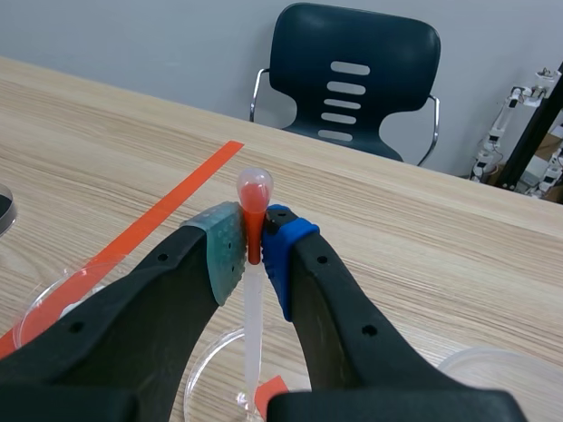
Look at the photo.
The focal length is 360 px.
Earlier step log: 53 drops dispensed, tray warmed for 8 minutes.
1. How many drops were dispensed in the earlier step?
The log says 53 drops were dispensed.
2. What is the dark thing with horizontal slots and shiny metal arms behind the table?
A chair
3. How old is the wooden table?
Can't tell from the photo.
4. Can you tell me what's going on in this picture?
A black two-fingered gripper is holding a small plastic dropper with red in it upright over a light wooden table with clear round dishes, and a dark chair stands behind the table.
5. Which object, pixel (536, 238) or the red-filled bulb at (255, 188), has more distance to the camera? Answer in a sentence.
That's pixel (536, 238).
